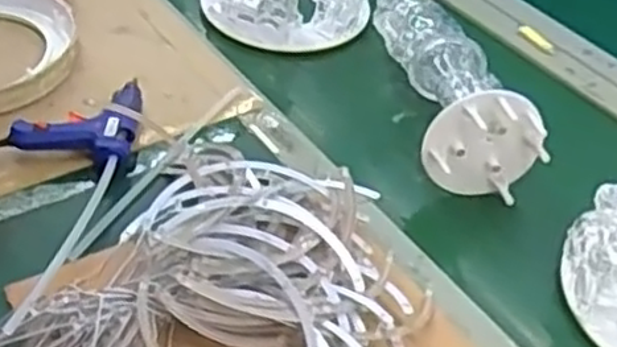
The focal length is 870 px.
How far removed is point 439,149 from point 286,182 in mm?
138

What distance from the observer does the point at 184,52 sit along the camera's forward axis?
89.8cm

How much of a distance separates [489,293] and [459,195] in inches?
3.62

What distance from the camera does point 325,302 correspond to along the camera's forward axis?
626 mm

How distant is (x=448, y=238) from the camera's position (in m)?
0.81

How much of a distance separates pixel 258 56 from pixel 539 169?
0.34 metres

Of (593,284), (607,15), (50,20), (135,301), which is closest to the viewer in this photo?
(135,301)

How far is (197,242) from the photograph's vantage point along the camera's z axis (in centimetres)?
64.0

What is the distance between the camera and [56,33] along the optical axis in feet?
2.88

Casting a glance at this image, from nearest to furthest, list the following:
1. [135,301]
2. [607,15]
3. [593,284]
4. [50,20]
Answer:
[135,301] < [593,284] < [50,20] < [607,15]

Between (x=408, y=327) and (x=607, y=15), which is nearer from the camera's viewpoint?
(x=408, y=327)

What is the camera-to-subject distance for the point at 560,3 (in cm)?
139.9

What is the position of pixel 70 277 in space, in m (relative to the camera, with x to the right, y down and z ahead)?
(-0.180, 0.079, 0.655)

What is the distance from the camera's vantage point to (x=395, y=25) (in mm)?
871

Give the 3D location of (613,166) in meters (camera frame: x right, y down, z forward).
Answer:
(0.264, -0.008, 0.796)

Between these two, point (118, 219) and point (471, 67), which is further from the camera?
point (471, 67)

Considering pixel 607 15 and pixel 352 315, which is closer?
pixel 352 315

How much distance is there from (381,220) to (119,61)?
0.33 meters

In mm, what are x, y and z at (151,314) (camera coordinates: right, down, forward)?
(-109, 97, 606)

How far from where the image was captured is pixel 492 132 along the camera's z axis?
2.501 feet

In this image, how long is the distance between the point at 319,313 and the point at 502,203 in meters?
0.25

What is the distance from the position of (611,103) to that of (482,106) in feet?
0.78

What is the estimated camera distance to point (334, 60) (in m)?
0.95
